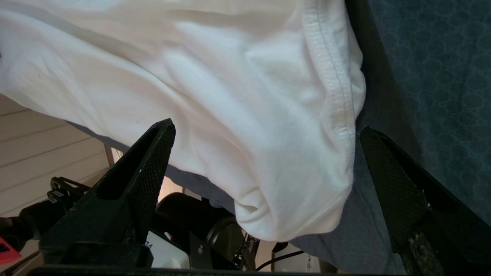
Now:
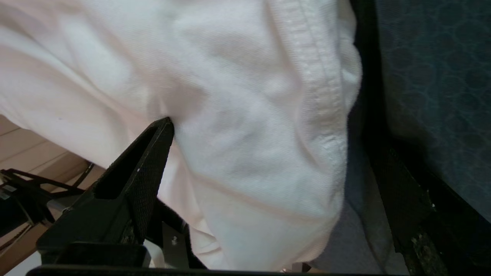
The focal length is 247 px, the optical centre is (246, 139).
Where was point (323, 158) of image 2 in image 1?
[339, 141]
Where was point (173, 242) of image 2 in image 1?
[199, 250]
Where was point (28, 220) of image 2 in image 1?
hidden
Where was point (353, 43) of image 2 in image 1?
[360, 69]
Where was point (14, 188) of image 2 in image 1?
[62, 194]
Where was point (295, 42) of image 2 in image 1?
[323, 67]
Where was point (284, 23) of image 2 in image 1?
[315, 56]
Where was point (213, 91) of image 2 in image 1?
[268, 96]
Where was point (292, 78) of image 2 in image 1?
[319, 89]
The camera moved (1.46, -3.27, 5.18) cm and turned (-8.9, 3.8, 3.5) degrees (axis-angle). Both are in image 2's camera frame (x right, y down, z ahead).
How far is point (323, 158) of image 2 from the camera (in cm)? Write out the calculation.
Match in image 1: (339, 141)
Lens distortion: small
Corrected for the turn = (339, 141) rotated by (8.9, -3.8, -3.5) degrees = (321, 98)
Parallax in y = 98 - 158 = -60 px
Pixels from centre = 98 - 139 = -41 px
Depth = (focal length · move down - pixels from centre · move ahead) / parallax = (247 · (-3.27) - (-41) · 5.18) / (-60) = (-807.69 - (-212.38)) / (-60) = -595.31 / (-60) = 9.9 cm
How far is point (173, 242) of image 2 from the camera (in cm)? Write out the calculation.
Match in image 1: (199, 250)
Lens distortion: small
Corrected for the turn = (199, 250) rotated by (8.9, -3.8, -3.5) degrees = (190, 211)
Parallax in y = 211 - 242 = -31 px
Pixels from centre = 211 - 139 = 72 px
Depth = (focal length · move down - pixels from centre · move ahead) / parallax = (247 · (-3.27) - 72 · 5.18) / (-31) = (-807.69 - 372.96) / (-31) = -1180.65 / (-31) = 38.1 cm
